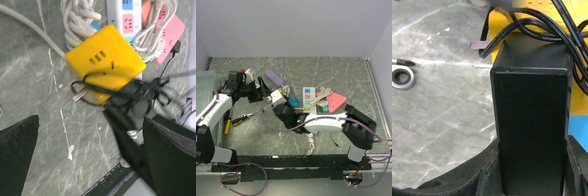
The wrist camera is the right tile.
**How far from the yellow socket cube at (579, 9) is the black plug block at (529, 115) (inches)? No need to be exact.**
3 in

**What is the true 3D distance from the spot at pixel (406, 74) to the spot at pixel (583, 16)?
A. 14 in B. 7 in C. 2 in D. 4 in**
B

**distance from camera to the yellow socket cube at (579, 9)?
A. 3 in B. 5 in**
B

**Calculate the distance from the spot at pixel (515, 64) to the spot at pixel (474, 149).
A. 11 in B. 29 in C. 7 in D. 18 in**
C

